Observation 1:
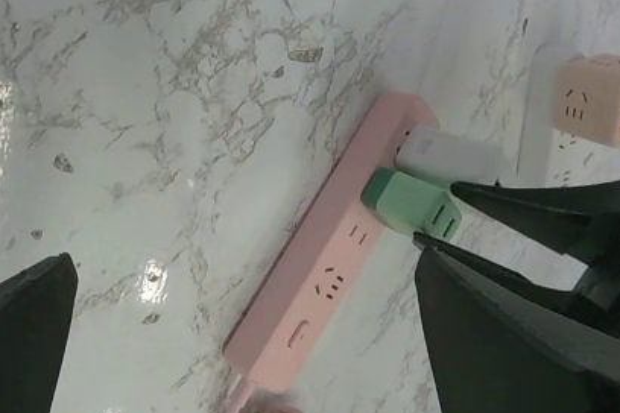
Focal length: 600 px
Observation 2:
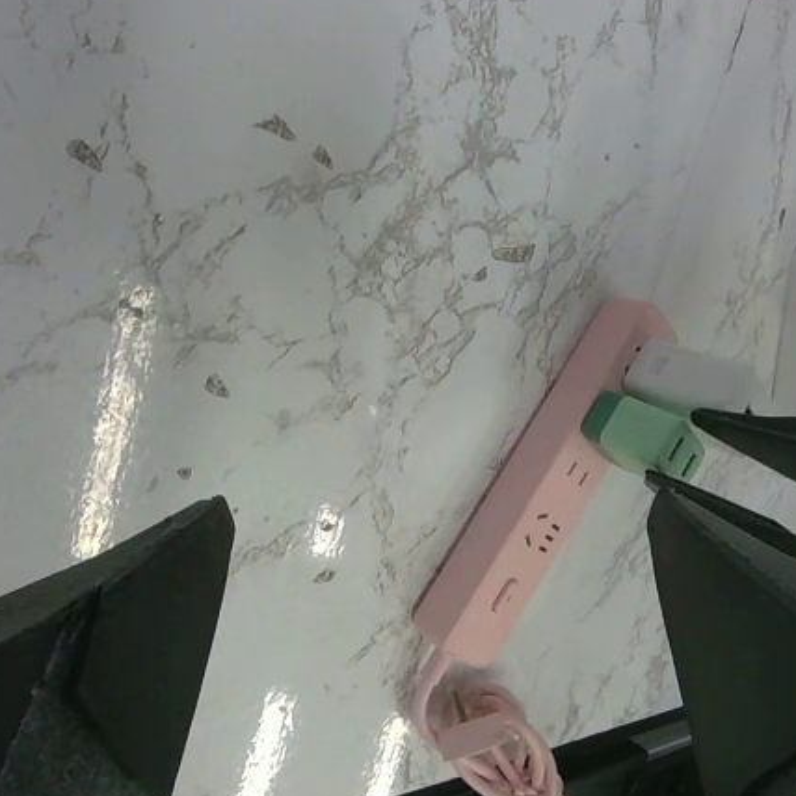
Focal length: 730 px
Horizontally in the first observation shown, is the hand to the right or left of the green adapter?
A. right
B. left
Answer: B.
